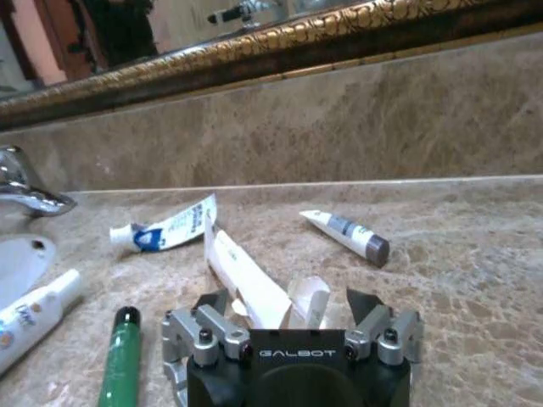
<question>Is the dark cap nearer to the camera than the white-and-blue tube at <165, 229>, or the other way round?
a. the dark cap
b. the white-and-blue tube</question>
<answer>a</answer>
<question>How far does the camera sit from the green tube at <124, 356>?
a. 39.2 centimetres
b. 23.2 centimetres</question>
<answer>b</answer>
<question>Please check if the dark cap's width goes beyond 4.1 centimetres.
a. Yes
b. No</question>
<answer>b</answer>
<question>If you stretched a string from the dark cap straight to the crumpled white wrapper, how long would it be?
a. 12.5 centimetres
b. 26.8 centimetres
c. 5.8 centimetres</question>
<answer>a</answer>
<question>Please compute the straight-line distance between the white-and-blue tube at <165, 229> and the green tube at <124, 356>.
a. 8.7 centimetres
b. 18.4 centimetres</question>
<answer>b</answer>
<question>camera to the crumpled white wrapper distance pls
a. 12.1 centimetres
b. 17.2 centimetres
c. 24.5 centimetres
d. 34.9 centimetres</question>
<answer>c</answer>
